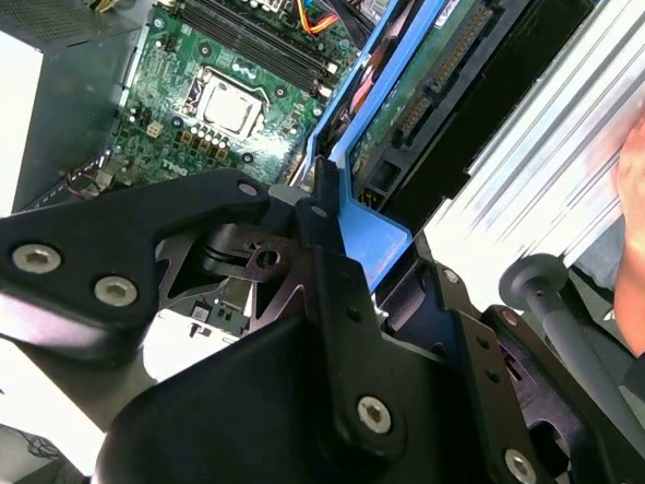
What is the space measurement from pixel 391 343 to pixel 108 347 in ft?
0.172

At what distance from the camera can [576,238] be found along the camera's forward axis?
49.2 centimetres

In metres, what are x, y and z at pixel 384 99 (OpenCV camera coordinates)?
(0.021, -0.047, 0.142)

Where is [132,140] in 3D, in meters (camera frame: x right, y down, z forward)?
(-0.188, -0.101, 0.427)

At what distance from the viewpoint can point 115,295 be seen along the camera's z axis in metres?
0.066

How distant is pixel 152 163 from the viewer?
0.440m

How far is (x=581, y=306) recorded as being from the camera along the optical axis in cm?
86.5

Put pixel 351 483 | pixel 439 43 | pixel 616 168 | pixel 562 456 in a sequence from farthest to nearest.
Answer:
pixel 616 168 > pixel 439 43 > pixel 562 456 > pixel 351 483

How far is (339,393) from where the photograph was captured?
65 millimetres

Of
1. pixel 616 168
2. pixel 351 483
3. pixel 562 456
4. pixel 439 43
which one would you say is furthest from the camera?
pixel 616 168

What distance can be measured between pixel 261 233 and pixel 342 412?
5.3 centimetres

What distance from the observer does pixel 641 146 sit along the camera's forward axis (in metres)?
0.406

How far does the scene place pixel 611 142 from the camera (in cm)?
43.2

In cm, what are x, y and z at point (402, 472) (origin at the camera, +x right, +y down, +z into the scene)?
(1.2, 3.5, 6.5)

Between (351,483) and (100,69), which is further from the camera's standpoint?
(100,69)

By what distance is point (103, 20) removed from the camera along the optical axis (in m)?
0.346

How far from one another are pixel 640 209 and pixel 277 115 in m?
0.382

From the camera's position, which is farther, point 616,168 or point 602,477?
point 616,168

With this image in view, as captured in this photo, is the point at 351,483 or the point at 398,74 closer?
the point at 351,483

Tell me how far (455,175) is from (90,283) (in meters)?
0.099

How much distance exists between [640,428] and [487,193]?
0.920 ft

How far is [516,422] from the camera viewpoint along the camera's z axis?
0.078 metres
